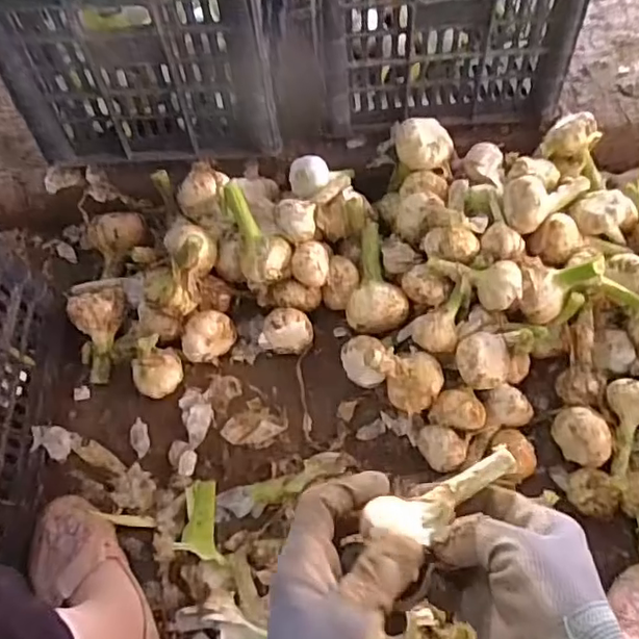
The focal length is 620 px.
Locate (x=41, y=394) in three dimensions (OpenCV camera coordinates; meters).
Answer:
(-0.315, 0.085, 0.707)

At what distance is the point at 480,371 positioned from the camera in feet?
2.06

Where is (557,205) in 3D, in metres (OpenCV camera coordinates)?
(0.256, -0.123, 0.671)

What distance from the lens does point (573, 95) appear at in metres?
0.80

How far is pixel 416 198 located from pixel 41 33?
1.408 feet

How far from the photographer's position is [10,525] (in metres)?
0.64

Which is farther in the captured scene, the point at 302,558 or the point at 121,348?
the point at 121,348

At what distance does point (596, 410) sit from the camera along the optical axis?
0.63 metres

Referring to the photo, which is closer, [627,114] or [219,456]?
[219,456]

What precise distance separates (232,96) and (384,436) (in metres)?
0.42

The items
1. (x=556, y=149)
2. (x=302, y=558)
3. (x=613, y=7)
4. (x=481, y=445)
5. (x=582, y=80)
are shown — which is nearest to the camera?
(x=302, y=558)

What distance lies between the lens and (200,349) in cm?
68.2

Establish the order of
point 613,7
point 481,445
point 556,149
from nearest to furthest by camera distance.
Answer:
1. point 481,445
2. point 556,149
3. point 613,7

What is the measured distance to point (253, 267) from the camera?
0.68 metres

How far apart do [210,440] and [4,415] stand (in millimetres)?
214

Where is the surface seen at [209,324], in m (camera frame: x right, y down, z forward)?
(-0.120, 0.005, 0.682)

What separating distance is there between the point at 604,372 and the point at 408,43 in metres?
0.41

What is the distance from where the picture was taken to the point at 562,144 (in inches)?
28.60

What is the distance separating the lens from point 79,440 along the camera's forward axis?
70.1 centimetres

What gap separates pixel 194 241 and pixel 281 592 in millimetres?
417

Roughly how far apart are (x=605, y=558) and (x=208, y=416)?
1.438 feet

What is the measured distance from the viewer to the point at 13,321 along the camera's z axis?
26.16 inches

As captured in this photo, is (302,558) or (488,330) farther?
(488,330)
